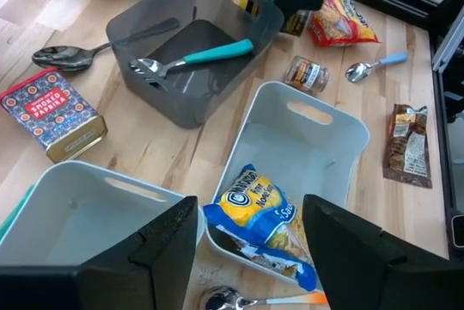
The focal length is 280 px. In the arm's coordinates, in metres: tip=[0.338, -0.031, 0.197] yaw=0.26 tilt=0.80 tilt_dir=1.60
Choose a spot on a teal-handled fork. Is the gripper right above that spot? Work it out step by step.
Teal-handled fork: at (198, 57)
Going straight down, the gripper lands at: (192, 254)
Error right in the image ~ -0.006 m (measured in the arm's xy plane; from this camera angle, the point appears right of the landing spot)
Error up in the image ~ 0.257 m
Image right, in the arm's axes = (cos(yaw), sin(yaw)) = (cos(0.26), sin(0.26)) = (0.966, 0.257)
Image up, in the arm's axes = (-sin(yaw), cos(yaw)) = (-0.257, 0.966)
Move = error right * image right + error up * image up = -0.006 * (0.966, 0.257) + 0.257 * (-0.257, 0.966) = (-0.072, 0.247) m
Target = tip + move = (0.338, -0.031) + (-0.072, 0.247) = (0.266, 0.216) m
Distance to move = sqrt((-0.072)**2 + 0.247**2) = 0.257 m
Lined up (within 0.02 m)? 0.257 >= 0.02, so no
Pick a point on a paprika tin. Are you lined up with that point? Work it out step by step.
Paprika tin: at (51, 110)
Going straight down, the gripper lands at: (192, 254)
Error right in the image ~ -0.156 m
Error up in the image ~ 0.130 m
Image right, in the arm's axes = (cos(yaw), sin(yaw)) = (cos(0.26), sin(0.26)) = (0.966, 0.257)
Image up, in the arm's axes = (-sin(yaw), cos(yaw)) = (-0.257, 0.966)
Move = error right * image right + error up * image up = -0.156 * (0.966, 0.257) + 0.130 * (-0.257, 0.966) = (-0.184, 0.085) m
Target = tip + move = (0.338, -0.031) + (-0.184, 0.085) = (0.154, 0.054) m
Distance to move = sqrt((-0.184)**2 + 0.085**2) = 0.203 m
Lined up (within 0.02 m)? 0.203 >= 0.02, so no
